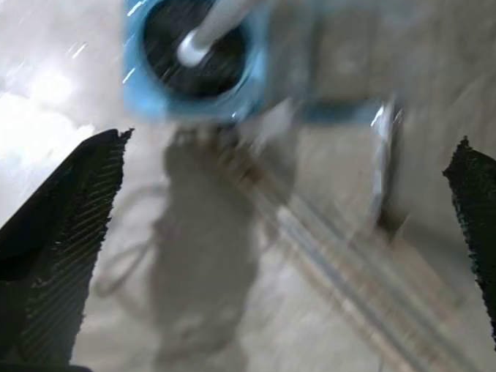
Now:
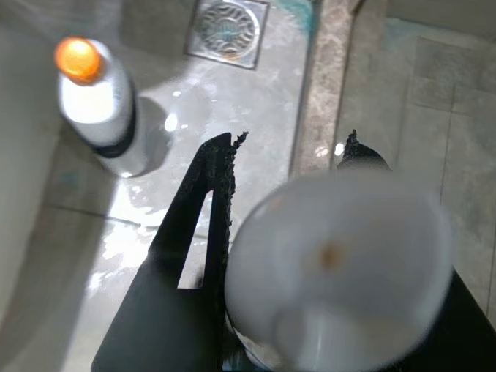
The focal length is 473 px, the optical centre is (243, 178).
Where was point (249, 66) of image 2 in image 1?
out of view
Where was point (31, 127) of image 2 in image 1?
out of view
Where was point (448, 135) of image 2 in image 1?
out of view
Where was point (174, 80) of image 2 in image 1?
out of view
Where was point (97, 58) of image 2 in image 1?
out of view
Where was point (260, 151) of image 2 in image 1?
out of view
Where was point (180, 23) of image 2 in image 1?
out of view
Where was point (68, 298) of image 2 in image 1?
out of view
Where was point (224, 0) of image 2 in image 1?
out of view
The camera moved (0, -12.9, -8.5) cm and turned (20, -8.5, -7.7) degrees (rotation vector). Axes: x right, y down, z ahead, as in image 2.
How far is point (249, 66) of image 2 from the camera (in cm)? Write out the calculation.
In image 1: out of view, so can't triangulate
Depth by eye ≈ 66.5 cm
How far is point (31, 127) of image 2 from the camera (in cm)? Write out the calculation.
In image 1: out of view, so can't triangulate
Depth by eye ≈ 59.5 cm
